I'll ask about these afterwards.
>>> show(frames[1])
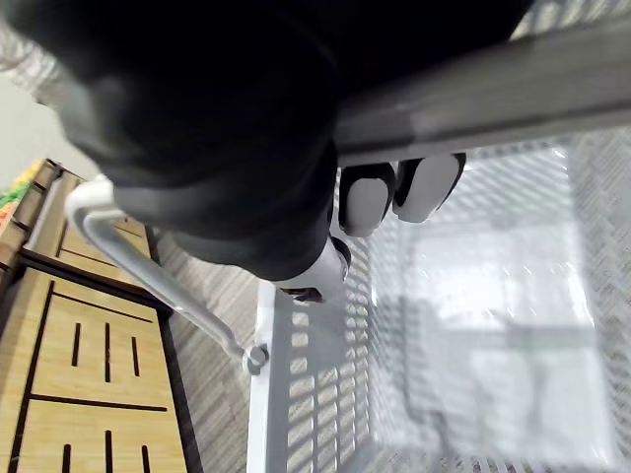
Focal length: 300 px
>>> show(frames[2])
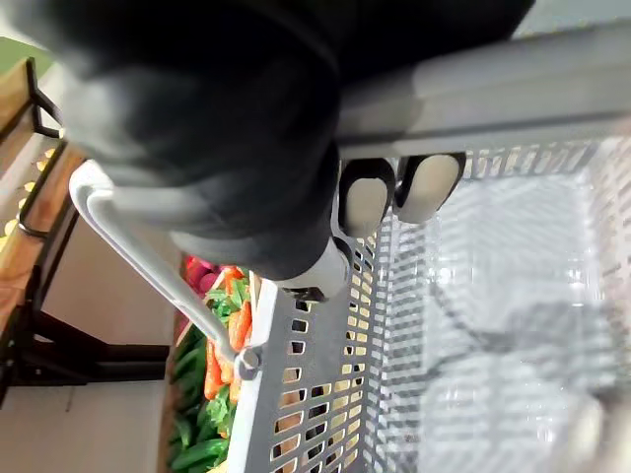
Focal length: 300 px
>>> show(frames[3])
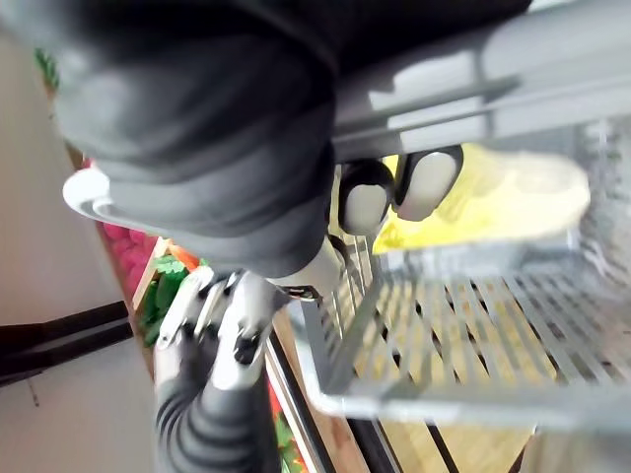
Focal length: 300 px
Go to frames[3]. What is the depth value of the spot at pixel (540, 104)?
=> 0.071 m.
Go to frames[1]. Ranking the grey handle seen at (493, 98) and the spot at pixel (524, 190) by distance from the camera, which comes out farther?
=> The spot at pixel (524, 190).
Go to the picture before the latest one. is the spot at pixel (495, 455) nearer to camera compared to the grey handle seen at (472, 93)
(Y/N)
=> N.
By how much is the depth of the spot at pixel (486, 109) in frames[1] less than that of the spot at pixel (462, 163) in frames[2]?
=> 0.025 m.
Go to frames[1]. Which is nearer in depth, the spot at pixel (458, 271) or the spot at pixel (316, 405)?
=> The spot at pixel (316, 405).
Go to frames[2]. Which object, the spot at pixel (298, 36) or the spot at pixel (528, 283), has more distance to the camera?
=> The spot at pixel (528, 283).
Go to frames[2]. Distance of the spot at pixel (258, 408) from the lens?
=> 0.155 m.
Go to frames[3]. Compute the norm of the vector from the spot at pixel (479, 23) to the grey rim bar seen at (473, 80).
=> 0.011 m.
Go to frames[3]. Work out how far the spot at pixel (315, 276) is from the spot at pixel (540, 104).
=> 0.078 m.
